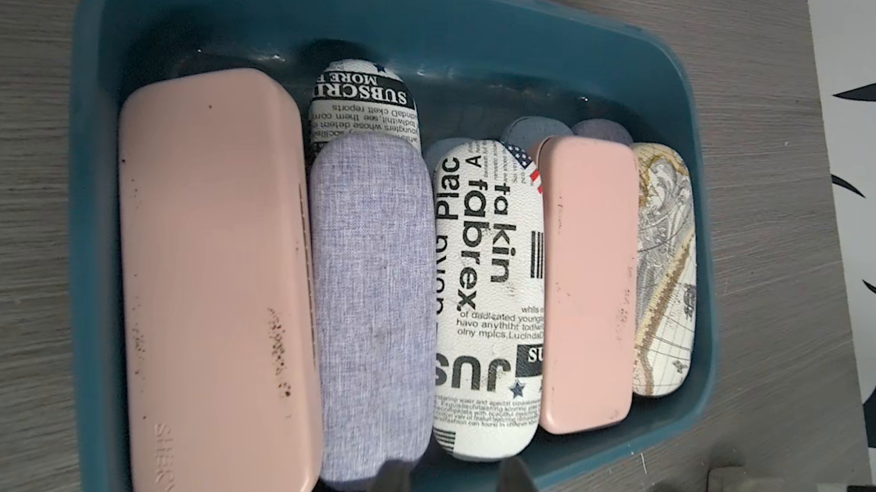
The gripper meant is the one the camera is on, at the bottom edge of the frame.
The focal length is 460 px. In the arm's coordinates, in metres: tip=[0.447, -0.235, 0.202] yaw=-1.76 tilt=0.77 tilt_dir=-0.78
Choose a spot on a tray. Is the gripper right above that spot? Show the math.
Tray: pixel (484, 43)
Going straight down, the gripper lands at: (322, 400)
Error right in the image ≈ 0.101 m
Error up in the image ≈ 0.187 m
Image right, in the arm's axes = (cos(yaw), sin(yaw)) = (cos(-1.76), sin(-1.76)) = (-0.188, -0.982)
Image up, in the arm's axes = (-sin(yaw), cos(yaw)) = (0.982, -0.188)
Move = error right * image right + error up * image up = 0.101 * (-0.188, -0.982) + 0.187 * (0.982, -0.188) = (0.165, -0.134) m
Target = tip + move = (0.447, -0.235) + (0.165, -0.134) = (0.612, -0.369) m
Length of the move = sqrt(0.165^2 + (-0.134)^2) = 0.213 m
Lined up (within 0.02 m)? 0.213 >= 0.02, so no
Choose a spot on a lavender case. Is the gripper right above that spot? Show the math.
Lavender case: pixel (372, 305)
Going straight down, the gripper lands at: (322, 400)
Error right in the image ≈ 0.021 m
Error up in the image ≈ 0.037 m
Image right, in the arm's axes = (cos(yaw), sin(yaw)) = (cos(-1.76), sin(-1.76)) = (-0.188, -0.982)
Image up, in the arm's axes = (-sin(yaw), cos(yaw)) = (0.982, -0.188)
Move = error right * image right + error up * image up = 0.021 * (-0.188, -0.982) + 0.037 * (0.982, -0.188) = (0.032, -0.028) m
Target = tip + move = (0.447, -0.235) + (0.032, -0.028) = (0.479, -0.263) m
Length of the move = sqrt(0.032^2 + (-0.028)^2) = 0.043 m
Lined up (within 0.02 m)? 0.043 >= 0.02, so no
